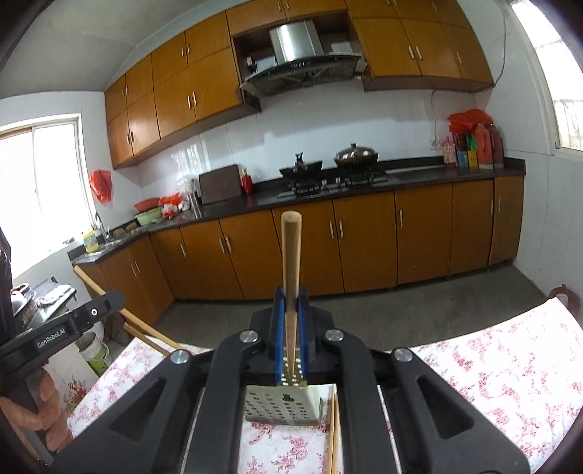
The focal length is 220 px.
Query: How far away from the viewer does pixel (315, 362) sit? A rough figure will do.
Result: About 7 centimetres
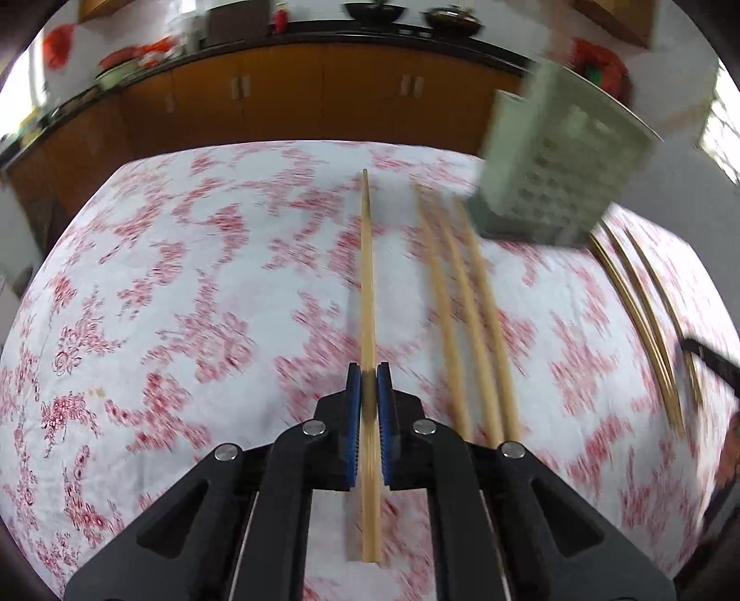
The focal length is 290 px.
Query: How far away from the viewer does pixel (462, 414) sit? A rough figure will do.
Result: About 12 centimetres
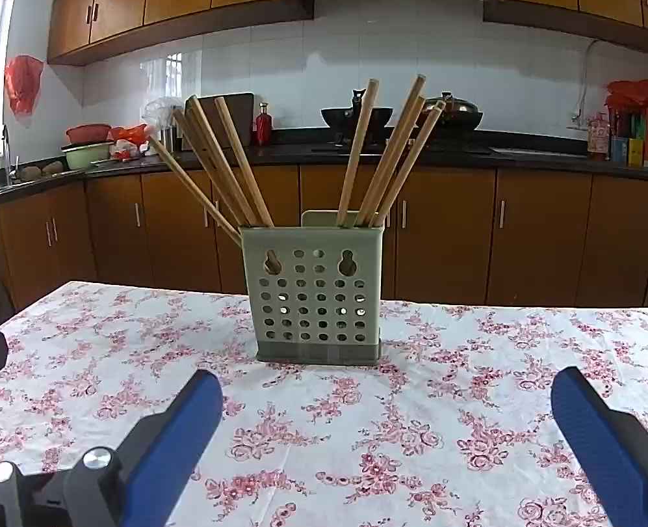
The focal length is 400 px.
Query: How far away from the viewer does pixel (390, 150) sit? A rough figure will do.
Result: About 29 centimetres
